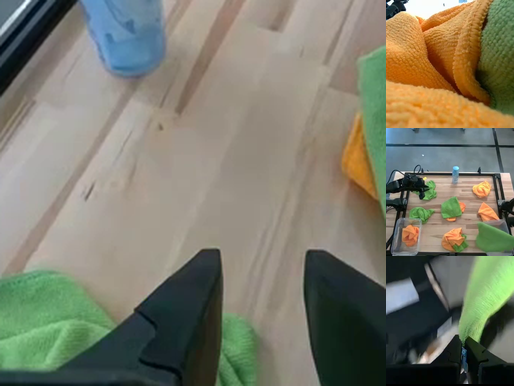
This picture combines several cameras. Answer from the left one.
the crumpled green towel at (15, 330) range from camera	294 millimeters
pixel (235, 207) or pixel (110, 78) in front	Pixel (235, 207)
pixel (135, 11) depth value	347 millimeters
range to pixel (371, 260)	312 millimeters
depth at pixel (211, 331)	83 millimeters
